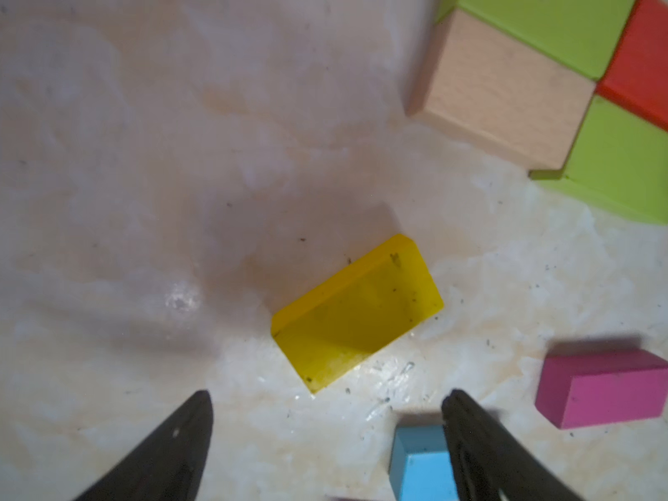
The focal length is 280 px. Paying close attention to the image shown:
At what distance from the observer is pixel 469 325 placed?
0.132 m

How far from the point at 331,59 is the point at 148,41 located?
0.058 m

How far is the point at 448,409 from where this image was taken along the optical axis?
0.096m

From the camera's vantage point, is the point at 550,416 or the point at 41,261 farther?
the point at 550,416

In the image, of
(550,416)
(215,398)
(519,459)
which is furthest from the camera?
(550,416)

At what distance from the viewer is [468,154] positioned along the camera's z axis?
113mm

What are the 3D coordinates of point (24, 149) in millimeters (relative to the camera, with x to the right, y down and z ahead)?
(-98, -30, 86)

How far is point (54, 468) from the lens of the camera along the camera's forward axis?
0.112m

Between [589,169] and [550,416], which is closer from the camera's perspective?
[589,169]

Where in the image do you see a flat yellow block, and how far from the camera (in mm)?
[355,312], 103 mm

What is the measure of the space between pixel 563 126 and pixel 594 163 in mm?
20

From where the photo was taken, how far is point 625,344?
15.2 cm

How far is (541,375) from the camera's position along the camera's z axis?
0.480 ft

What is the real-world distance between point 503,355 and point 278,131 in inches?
5.52

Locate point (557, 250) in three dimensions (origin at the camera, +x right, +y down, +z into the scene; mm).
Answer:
(102, 0, 131)

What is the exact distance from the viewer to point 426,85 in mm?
93

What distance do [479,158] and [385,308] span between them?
0.221 feet

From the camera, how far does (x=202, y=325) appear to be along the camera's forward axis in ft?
0.359
